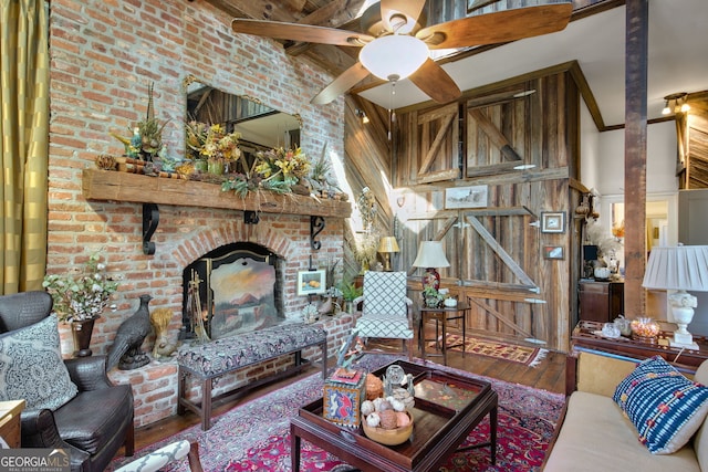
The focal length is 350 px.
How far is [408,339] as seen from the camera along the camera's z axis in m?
3.49

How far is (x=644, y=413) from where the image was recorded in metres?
1.58

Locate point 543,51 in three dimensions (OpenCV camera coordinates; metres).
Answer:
(2.03, -1.98, 3.77)

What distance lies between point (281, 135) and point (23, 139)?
82.2 inches

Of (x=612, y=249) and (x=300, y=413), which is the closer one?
(x=300, y=413)

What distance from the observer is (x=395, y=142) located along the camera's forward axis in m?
5.62

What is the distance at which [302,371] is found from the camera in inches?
134

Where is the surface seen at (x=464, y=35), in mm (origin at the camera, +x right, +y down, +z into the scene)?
(664, -1209, 2123)

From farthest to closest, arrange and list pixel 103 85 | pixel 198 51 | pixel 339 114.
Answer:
pixel 339 114 → pixel 198 51 → pixel 103 85

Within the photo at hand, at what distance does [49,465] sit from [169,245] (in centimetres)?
187

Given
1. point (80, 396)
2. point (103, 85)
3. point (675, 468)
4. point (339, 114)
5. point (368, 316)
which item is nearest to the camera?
point (675, 468)

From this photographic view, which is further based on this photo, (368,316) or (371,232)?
(371,232)

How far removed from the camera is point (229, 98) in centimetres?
332

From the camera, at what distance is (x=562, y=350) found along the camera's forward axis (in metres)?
4.03

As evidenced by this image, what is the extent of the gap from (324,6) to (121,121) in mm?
2313

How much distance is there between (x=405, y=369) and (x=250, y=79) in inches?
121

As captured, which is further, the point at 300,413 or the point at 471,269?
the point at 471,269

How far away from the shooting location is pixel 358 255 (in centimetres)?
491

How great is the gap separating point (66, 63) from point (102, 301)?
1611 mm

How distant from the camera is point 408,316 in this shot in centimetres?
382

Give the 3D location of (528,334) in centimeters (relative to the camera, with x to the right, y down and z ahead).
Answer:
(213, 120, 430)

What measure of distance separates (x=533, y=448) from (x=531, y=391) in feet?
2.88

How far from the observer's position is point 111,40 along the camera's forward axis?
257 centimetres
